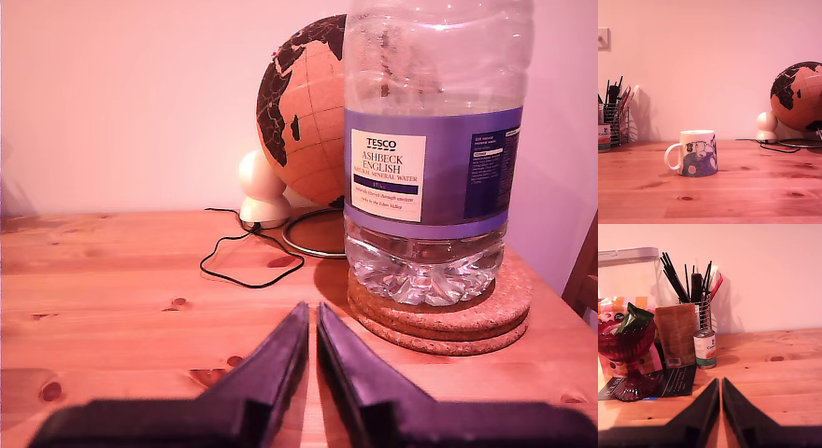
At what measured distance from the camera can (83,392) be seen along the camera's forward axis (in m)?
0.35

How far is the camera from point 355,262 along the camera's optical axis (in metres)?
0.41

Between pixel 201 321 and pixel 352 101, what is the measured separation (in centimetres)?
26.9

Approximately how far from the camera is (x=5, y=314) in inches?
17.76

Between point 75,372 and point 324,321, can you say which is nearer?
point 324,321

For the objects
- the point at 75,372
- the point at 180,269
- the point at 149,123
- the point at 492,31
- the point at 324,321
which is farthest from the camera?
the point at 149,123

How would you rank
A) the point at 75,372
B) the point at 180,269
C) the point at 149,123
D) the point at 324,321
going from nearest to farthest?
the point at 324,321 < the point at 75,372 < the point at 180,269 < the point at 149,123

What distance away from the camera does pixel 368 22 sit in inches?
12.79

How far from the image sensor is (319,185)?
48.2 cm

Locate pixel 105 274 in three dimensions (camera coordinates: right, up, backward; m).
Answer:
(-0.251, -0.066, -0.540)

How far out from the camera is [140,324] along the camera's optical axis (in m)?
0.44

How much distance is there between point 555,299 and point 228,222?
19.05 inches

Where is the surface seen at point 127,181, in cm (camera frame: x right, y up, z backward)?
(-30.7, 7.2, -73.8)

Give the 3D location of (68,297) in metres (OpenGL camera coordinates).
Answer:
(-0.270, -0.085, -0.487)

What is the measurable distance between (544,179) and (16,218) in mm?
864

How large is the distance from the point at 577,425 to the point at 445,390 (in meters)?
0.33

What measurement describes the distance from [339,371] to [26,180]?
813 millimetres

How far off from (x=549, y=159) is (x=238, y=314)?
52.5 centimetres

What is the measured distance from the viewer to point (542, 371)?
0.38m

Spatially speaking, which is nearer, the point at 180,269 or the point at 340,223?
the point at 180,269

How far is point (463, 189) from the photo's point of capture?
13.49 inches

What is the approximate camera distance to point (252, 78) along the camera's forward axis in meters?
0.68

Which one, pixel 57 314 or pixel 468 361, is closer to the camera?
pixel 468 361
